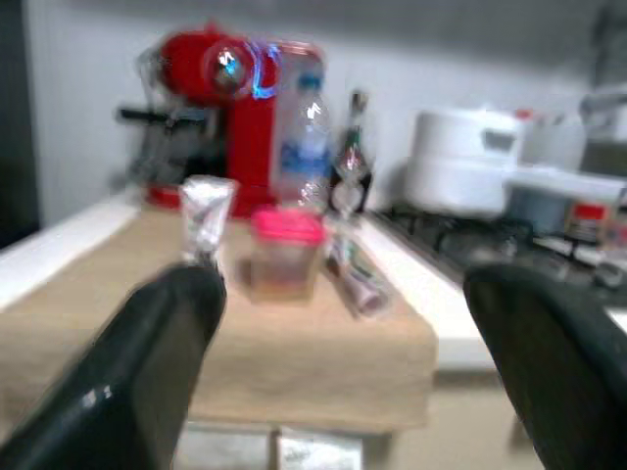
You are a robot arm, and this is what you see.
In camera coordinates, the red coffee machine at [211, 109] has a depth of 581 millimetres.
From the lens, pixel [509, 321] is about 83 millimetres away.
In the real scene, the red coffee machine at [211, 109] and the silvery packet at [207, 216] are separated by 337 millimetres, point to point.
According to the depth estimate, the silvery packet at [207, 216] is 299 millimetres from the camera.
